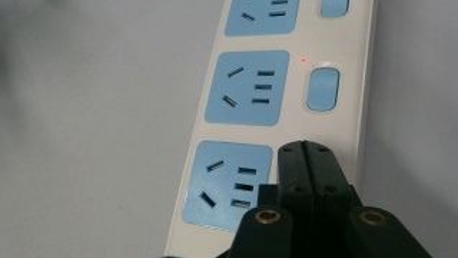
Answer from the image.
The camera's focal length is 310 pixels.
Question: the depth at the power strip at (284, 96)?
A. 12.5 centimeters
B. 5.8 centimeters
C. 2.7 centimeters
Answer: A.

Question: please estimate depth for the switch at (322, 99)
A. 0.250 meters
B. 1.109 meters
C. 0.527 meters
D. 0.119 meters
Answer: D.

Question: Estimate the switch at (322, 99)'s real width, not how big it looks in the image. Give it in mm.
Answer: 10 millimeters

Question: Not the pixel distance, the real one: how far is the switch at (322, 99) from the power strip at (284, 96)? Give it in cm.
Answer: 1.6 centimeters

